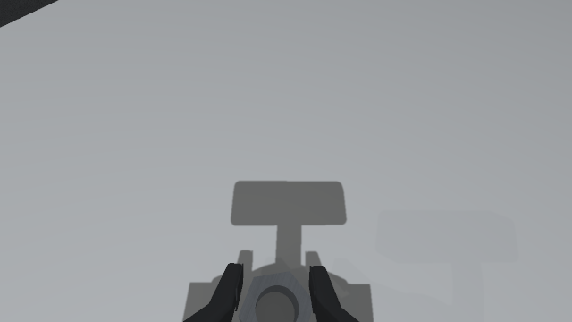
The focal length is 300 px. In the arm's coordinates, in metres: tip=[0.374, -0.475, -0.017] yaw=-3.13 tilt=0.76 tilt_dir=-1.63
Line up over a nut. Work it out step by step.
Nut: pixel (281, 286)
Going straight down, the gripper lands at: (274, 281)
Gap right in the image ≈ 0.004 m
Gap up in the image ≈ -0.001 m
Image right, in the arm's axes = (cos(yaw), sin(yaw)) = (cos(-3.13), sin(-3.13)) = (-1.000, -0.012)
Image up, in the arm's axes = (-sin(yaw), cos(yaw)) = (0.012, -1.000)
Move = gap right × image right + gap up × image up = 0.004 × (-1.000, -0.012) + (-0.001) × (0.012, -1.000) = (-0.004, 0.001) m
New position = tip + move = (0.374, -0.475) + (-0.004, 0.001) = (0.370, -0.474) m
Distance to move = √((-0.004)² + 0.001²) = 0.004 m
Lined up before moving (within 0.02 m)? 0.004 < 0.02, so yes
